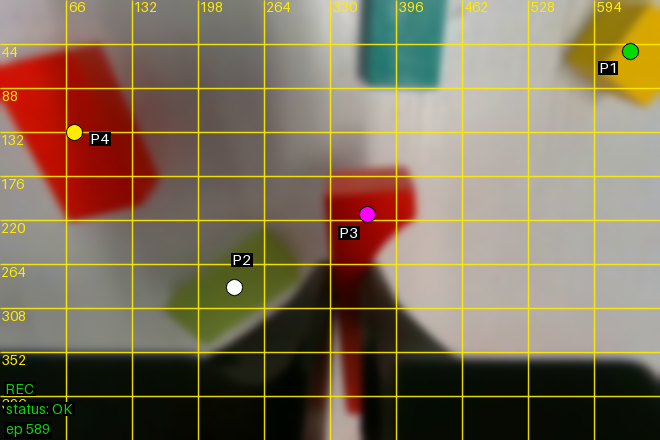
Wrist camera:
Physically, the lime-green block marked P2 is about 5.3 centimetres in length.
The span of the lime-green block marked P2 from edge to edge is 2.6 centimetres.
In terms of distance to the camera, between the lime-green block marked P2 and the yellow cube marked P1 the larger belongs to the lime-green block.
